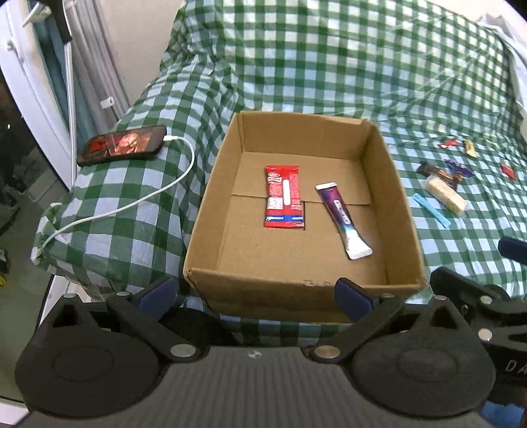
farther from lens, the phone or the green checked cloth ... The green checked cloth
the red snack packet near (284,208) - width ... 56 mm
